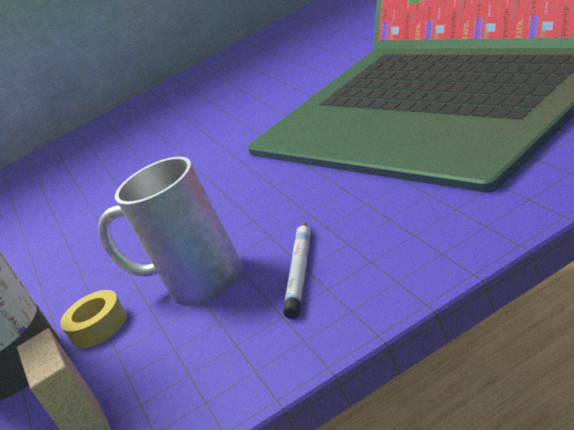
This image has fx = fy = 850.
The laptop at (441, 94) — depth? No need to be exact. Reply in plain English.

Approximately 0.82 meters.

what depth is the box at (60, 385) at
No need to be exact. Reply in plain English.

Looks like 0.55 meters.

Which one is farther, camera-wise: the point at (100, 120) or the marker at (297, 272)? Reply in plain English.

the point at (100, 120)

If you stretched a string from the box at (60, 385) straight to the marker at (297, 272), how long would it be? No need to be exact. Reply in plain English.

About 0.20 meters apart.

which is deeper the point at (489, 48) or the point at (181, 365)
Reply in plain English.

The point at (489, 48) lies farther out.

